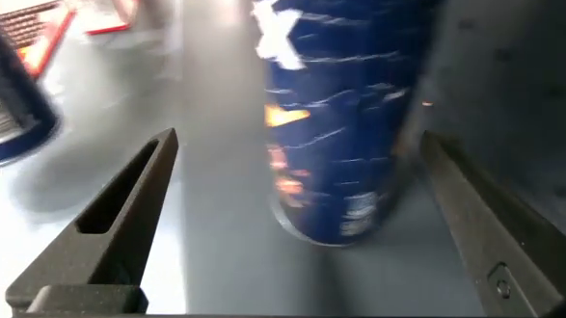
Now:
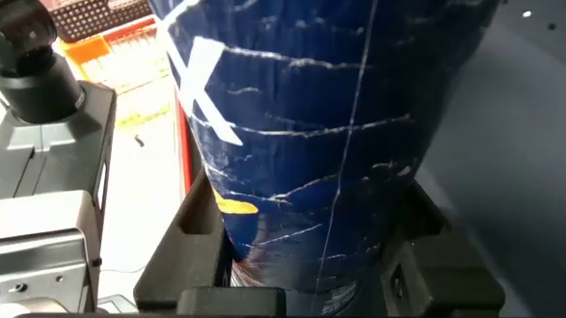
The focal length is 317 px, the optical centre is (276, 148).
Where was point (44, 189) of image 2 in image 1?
out of view
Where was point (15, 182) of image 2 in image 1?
out of view
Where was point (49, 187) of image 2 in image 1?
out of view
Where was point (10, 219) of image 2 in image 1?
out of view
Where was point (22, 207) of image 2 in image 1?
out of view
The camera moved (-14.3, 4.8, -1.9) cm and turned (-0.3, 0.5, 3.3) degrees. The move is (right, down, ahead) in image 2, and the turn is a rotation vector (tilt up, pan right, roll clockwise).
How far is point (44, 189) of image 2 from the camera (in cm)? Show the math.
Match in image 1: out of view, so can't triangulate
Depth ≈ 36.5 cm
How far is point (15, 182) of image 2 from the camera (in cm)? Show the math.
Match in image 1: out of view, so can't triangulate
Depth ≈ 36.7 cm
